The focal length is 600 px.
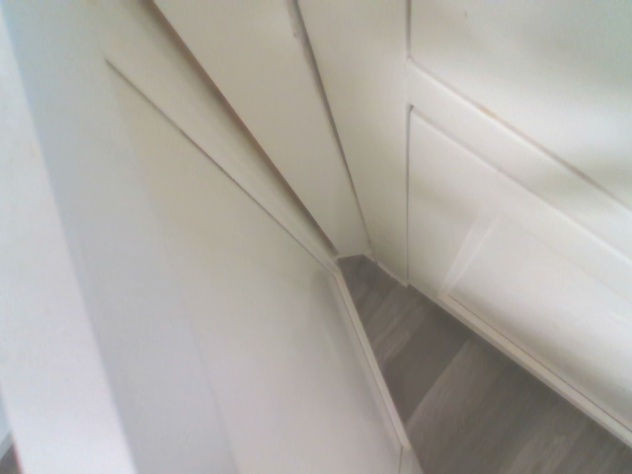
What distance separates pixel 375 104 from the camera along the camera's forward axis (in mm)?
280

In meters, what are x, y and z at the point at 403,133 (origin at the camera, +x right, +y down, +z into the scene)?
(0.042, -0.047, 0.290)

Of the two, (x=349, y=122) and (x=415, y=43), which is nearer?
(x=415, y=43)

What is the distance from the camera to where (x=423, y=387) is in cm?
86.6

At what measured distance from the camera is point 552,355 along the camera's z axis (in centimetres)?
60.1

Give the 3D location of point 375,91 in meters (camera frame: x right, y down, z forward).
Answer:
(0.026, -0.062, 0.266)

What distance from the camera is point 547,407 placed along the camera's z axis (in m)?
0.835

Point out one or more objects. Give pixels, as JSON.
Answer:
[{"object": "door panel", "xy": [197, 296]}]

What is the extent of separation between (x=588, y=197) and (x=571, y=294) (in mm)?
152

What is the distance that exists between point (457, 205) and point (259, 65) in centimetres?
13.4

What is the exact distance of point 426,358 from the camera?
87.2 centimetres

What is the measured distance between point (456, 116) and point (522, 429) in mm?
722

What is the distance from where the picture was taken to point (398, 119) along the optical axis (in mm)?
278

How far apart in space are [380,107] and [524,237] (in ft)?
0.328

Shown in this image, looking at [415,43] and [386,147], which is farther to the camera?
[386,147]

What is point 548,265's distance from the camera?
1.063 ft

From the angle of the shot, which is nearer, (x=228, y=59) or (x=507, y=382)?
(x=228, y=59)

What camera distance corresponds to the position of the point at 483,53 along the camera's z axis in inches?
7.03
